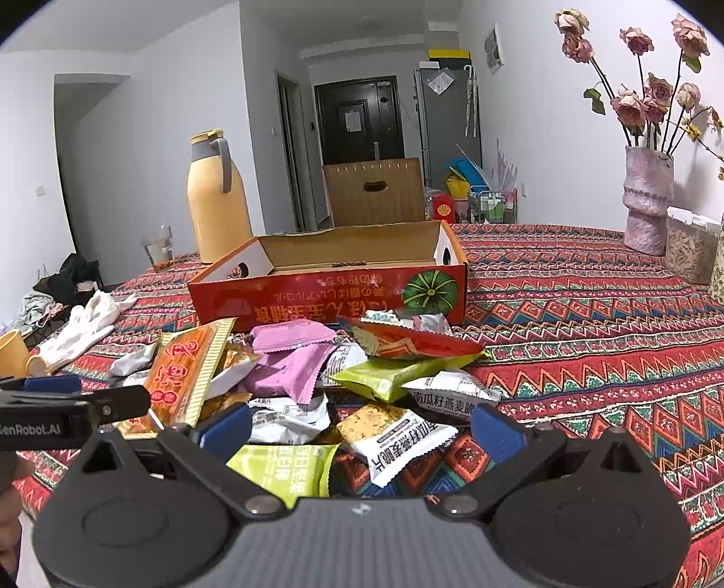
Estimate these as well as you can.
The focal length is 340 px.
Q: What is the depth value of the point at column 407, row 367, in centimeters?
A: About 22.8 centimeters from the camera.
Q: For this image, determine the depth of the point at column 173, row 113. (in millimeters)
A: Around 2310 millimeters.
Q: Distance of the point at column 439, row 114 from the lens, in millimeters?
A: I'd estimate 2562 millimeters.
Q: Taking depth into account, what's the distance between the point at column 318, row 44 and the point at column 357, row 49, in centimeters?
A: ~54.7 centimeters
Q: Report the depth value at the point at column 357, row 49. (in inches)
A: About 134.9 inches.
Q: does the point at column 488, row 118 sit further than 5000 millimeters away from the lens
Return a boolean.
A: False
